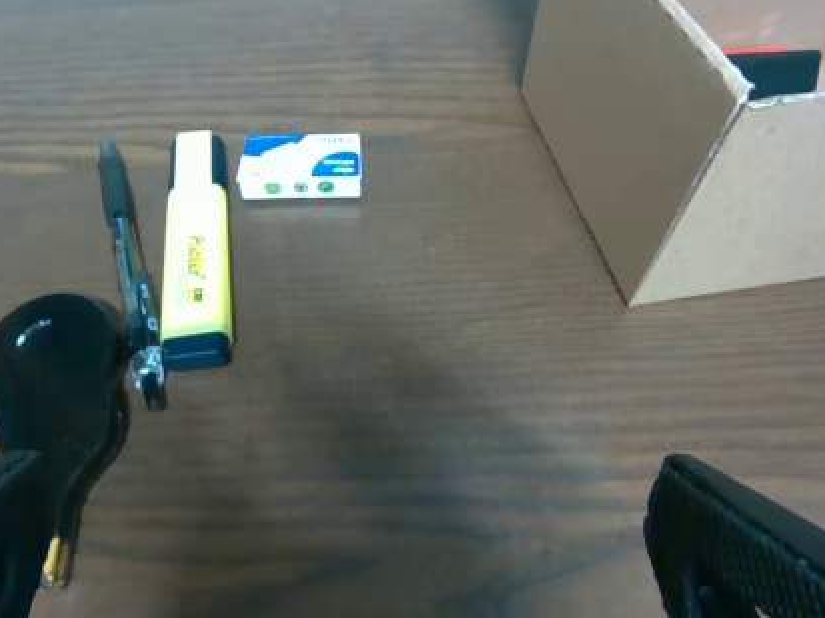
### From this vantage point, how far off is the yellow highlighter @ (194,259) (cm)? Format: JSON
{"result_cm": 24.9}

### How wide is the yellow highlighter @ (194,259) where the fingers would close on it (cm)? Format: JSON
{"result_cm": 2.5}

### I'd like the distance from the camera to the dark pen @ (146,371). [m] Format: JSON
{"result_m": 0.225}

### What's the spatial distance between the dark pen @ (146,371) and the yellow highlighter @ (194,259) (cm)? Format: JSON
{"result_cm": 4.7}

